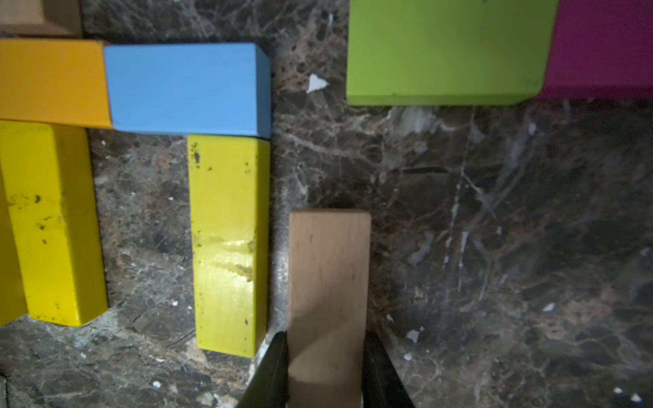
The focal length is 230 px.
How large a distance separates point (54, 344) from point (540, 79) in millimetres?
261

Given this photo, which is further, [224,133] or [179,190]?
[179,190]

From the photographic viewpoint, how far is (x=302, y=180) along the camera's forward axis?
0.099 m

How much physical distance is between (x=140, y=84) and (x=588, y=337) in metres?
0.205

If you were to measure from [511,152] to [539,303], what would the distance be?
0.061m

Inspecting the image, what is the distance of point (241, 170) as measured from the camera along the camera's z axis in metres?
0.088

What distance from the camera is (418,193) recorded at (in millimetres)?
95

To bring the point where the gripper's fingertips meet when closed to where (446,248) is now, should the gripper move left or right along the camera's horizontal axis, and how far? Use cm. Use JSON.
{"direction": "right", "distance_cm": 5.2}

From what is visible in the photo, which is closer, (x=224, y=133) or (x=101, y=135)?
(x=224, y=133)

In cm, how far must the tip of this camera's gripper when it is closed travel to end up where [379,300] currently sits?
3.0

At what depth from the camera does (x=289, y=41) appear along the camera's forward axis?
0.298 feet

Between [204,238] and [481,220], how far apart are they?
4.50 inches

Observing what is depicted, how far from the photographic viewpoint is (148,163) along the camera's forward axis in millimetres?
107

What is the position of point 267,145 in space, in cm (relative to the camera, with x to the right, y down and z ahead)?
(-2.3, -2.5, 9.3)

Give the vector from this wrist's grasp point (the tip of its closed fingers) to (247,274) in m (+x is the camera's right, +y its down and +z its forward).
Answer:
(-0.033, -0.025, 0.001)

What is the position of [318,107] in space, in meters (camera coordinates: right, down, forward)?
(-0.002, -0.039, 0.093)

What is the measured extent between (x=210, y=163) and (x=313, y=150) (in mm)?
41

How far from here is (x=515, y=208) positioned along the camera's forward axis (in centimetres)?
9.1

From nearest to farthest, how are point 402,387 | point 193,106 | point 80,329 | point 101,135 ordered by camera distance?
point 402,387 → point 193,106 → point 101,135 → point 80,329

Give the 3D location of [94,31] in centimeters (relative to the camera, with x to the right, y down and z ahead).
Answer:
(-9.9, -7.2, 10.0)

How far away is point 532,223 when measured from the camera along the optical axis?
0.299ft

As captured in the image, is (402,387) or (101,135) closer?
(402,387)

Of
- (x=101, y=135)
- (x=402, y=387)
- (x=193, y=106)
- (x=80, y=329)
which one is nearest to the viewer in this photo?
(x=402, y=387)

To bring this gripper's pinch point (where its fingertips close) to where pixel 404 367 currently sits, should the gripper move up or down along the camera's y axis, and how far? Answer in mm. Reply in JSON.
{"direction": "down", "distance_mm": 20}

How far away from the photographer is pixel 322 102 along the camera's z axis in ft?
0.304

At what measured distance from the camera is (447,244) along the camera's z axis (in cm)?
9.7

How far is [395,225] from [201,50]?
96mm
